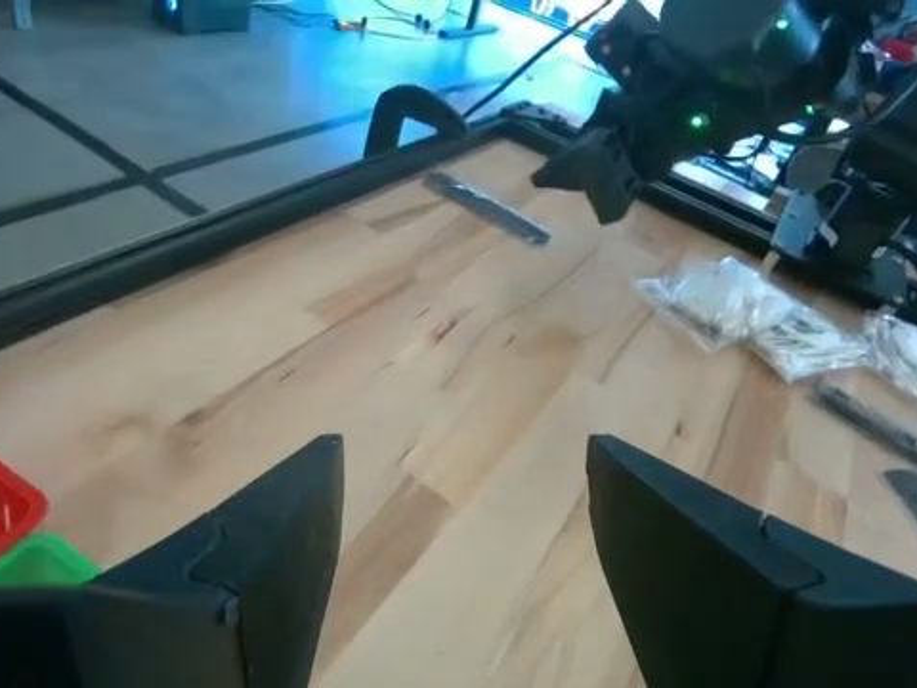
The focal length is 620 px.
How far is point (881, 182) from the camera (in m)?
0.532
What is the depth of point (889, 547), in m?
0.345
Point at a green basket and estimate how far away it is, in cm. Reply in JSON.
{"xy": [42, 562], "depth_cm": 18.5}
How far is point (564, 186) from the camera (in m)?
0.485
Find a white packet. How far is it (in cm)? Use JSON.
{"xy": [713, 297], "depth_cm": 47.5}
